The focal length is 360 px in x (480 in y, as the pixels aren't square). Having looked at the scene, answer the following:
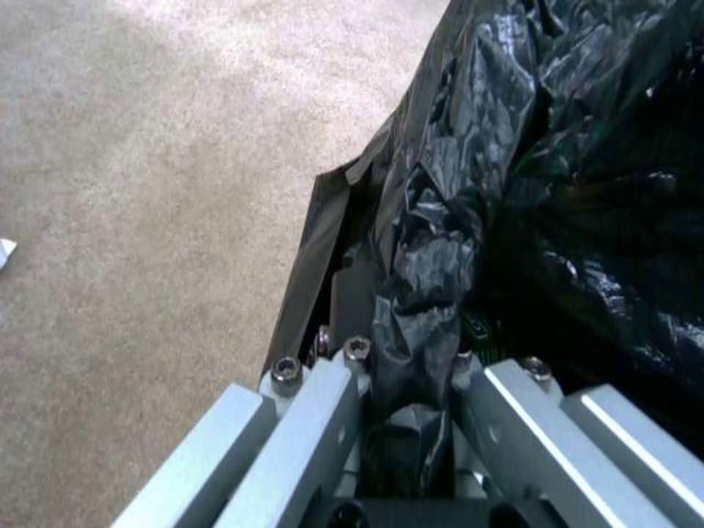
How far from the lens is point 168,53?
70.7 centimetres

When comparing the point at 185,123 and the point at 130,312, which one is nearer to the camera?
the point at 130,312

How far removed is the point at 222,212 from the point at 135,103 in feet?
0.821

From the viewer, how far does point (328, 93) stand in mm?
758

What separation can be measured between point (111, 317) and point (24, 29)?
0.545 metres

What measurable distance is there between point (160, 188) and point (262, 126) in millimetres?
203

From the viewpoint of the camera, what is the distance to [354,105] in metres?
0.757

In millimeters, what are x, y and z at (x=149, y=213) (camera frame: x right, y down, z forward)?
(-286, -48, 496)

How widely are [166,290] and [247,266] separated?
102 millimetres

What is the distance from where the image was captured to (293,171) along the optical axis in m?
0.605

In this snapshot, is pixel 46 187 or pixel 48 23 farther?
pixel 48 23

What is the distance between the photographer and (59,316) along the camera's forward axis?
0.396 meters

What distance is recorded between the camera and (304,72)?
0.780 m

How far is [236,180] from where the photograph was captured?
22.31 inches

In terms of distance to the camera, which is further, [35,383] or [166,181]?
[166,181]

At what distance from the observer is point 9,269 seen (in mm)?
411

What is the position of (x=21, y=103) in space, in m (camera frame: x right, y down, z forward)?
(-0.520, -0.182, 0.552)
